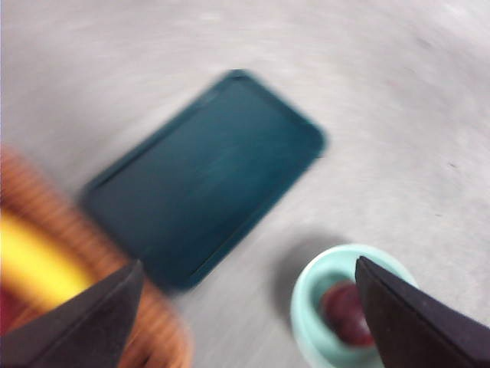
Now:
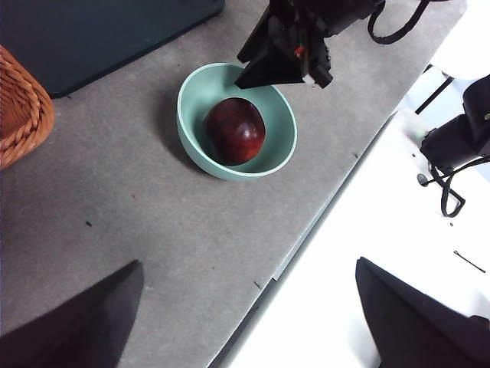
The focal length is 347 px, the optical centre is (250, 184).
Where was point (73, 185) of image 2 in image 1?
out of view
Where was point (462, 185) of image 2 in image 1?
out of view
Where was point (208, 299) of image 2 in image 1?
out of view
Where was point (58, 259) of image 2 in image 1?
out of view
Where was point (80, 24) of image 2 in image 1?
[197, 210]
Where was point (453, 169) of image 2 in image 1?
out of view
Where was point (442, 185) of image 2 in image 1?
out of view
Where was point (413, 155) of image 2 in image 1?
out of view
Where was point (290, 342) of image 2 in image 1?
out of view
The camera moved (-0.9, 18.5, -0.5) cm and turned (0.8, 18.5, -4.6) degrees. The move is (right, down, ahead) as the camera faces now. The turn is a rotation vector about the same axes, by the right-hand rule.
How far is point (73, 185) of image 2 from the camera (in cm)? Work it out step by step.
Same point in image 1: out of view, so can't triangulate
Depth by eye ≈ 29.6 cm
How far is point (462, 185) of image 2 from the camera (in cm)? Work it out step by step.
Same point in image 1: out of view, so can't triangulate
Depth by eye ≈ 51.5 cm
